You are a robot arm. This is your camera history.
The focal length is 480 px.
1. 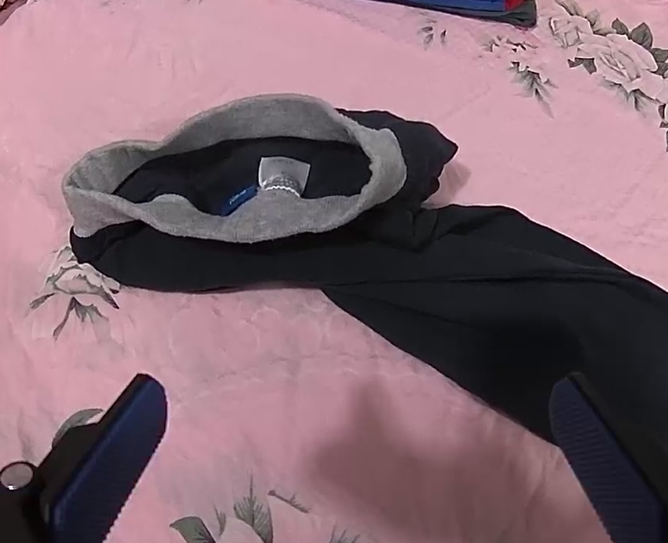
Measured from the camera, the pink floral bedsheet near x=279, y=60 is 40 centimeters away.
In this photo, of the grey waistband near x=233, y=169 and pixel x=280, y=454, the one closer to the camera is pixel x=280, y=454.
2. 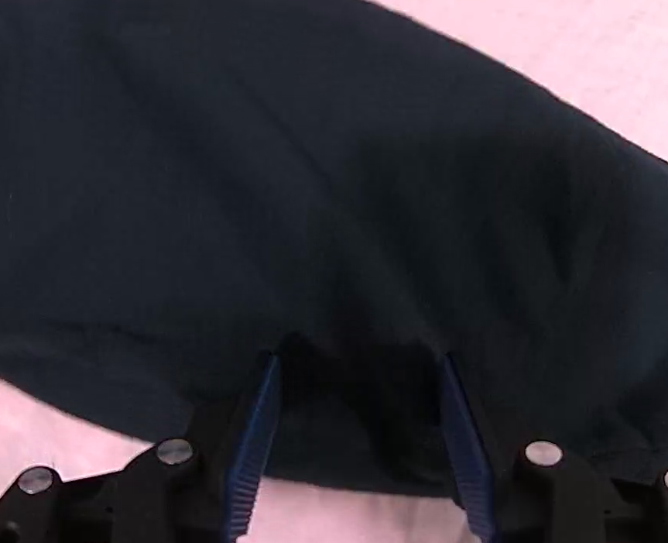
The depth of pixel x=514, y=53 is 18 centimeters.
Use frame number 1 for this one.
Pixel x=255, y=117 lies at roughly 27 centimeters from the camera.
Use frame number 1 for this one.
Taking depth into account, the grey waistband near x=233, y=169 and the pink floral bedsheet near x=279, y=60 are 17 centimeters apart.
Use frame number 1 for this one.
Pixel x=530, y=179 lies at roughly 34 centimeters from the camera.
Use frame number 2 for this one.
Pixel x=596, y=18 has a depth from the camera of 19 centimeters.
